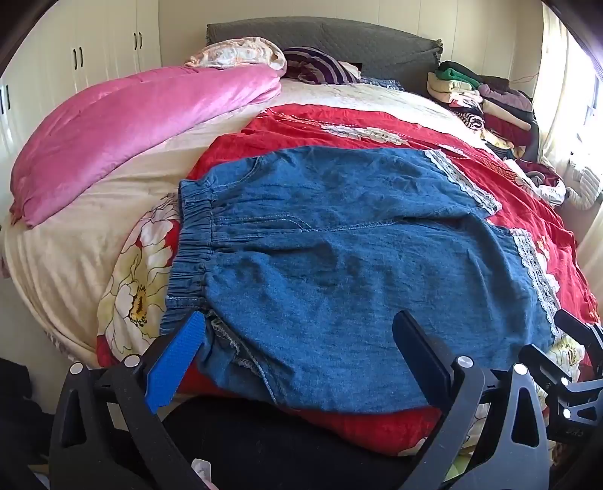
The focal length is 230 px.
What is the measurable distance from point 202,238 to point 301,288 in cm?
10.2

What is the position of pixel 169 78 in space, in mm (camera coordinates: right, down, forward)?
(-394, -511, 473)

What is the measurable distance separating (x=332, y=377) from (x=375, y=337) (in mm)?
49

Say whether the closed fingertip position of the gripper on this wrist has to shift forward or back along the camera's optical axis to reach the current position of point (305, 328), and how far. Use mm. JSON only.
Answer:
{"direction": "forward", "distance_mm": 32}

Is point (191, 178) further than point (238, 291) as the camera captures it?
Yes

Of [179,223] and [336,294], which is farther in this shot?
[179,223]

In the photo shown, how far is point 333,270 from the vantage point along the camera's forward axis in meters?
0.200

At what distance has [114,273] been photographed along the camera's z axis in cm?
19.2

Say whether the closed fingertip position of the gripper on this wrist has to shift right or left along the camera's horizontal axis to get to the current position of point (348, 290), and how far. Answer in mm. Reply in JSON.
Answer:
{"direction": "right", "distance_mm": 42}

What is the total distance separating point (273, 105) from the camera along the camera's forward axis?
0.705 metres

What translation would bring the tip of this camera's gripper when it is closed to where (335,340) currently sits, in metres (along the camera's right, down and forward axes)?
(0.027, 0.034, 0.033)

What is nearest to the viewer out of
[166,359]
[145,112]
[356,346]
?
[166,359]

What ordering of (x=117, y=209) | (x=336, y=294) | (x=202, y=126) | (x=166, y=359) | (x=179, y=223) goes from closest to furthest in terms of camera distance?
(x=166, y=359) < (x=336, y=294) < (x=179, y=223) < (x=117, y=209) < (x=202, y=126)

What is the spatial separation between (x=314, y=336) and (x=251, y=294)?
5.7 centimetres

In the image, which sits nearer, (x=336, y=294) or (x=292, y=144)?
(x=336, y=294)

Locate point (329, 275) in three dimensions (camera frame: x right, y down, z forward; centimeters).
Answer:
(2.6, 2.3, 19.8)

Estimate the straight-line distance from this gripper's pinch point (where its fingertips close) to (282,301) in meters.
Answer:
0.043

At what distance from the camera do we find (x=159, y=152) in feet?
1.347

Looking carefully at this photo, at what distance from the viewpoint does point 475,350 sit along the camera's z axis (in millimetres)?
151

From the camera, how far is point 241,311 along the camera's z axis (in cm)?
15.9

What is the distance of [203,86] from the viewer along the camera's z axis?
1.700 feet

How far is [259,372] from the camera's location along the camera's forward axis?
13.6 centimetres

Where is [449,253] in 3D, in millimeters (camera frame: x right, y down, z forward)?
(161, 6, 211)

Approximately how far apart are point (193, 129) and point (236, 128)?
0.451 feet

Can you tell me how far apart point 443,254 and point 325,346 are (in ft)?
0.518

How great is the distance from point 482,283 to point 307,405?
213mm

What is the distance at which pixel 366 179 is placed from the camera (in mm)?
310
